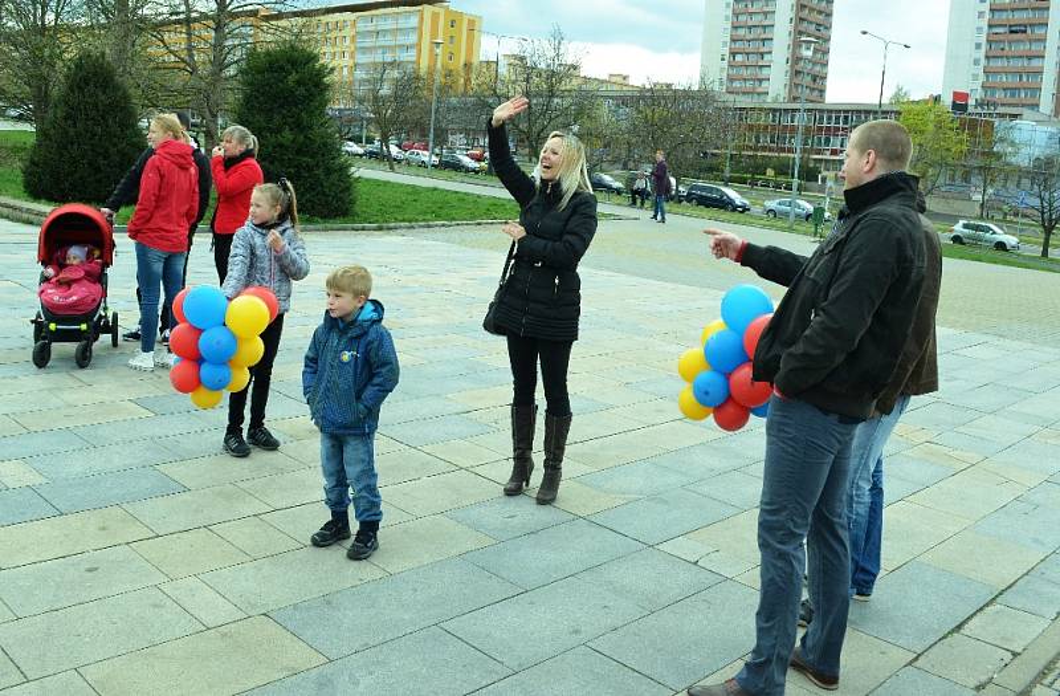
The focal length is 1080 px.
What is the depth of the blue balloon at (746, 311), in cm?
505.5
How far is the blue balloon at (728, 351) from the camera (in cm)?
512.1
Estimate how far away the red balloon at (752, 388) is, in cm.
506.6
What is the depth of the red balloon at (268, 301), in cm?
628.3
